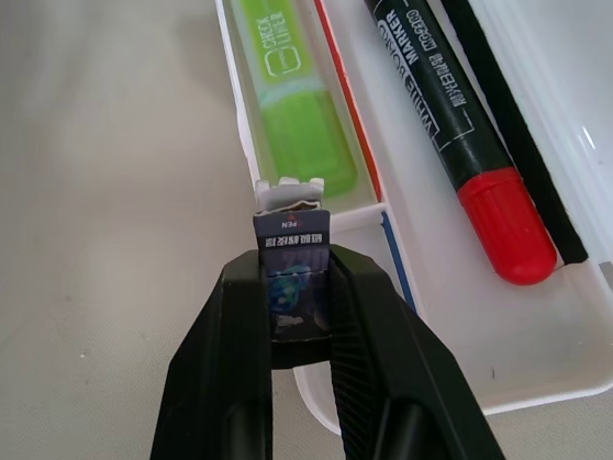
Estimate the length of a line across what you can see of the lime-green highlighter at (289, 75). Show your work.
True size ≈ 2.3 cm
Edge pixels: (254, 87), (317, 66)
Size in the image = √((317 − 254)² + (87 − 66)²) = 66 px
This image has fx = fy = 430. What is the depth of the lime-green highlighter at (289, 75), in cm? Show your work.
Depth = focal length × true size ÷ size in the image = 430 × 2.3 ÷ 66 = 15.0 cm
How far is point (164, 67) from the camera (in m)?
0.182
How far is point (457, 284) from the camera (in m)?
0.140
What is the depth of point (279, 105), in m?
0.147
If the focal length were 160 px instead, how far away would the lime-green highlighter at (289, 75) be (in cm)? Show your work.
Depth = focal length × true size ÷ size in the image = 160 × 2.3 ÷ 66 = 5.6 cm
